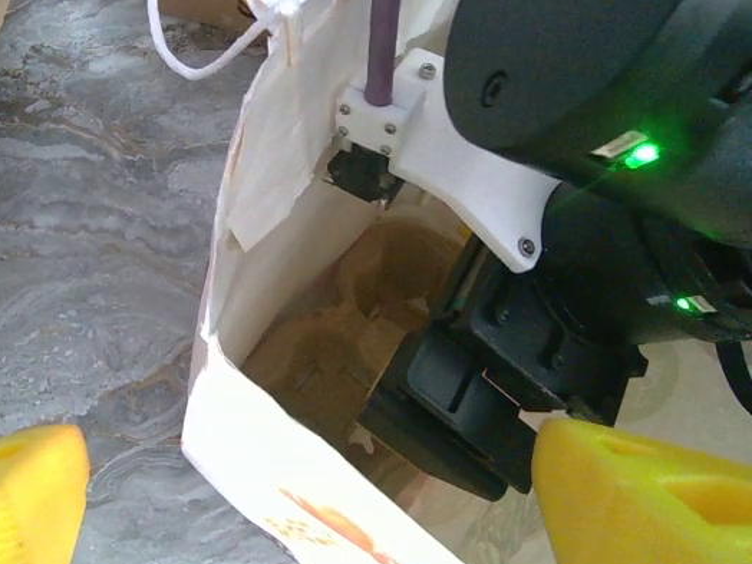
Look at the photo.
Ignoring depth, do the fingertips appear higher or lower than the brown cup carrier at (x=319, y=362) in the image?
lower

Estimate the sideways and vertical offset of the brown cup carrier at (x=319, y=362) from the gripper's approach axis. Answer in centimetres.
right 0.8, then down 14.3

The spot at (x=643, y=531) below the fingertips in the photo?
yes

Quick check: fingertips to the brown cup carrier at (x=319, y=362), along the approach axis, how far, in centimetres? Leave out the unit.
21.1

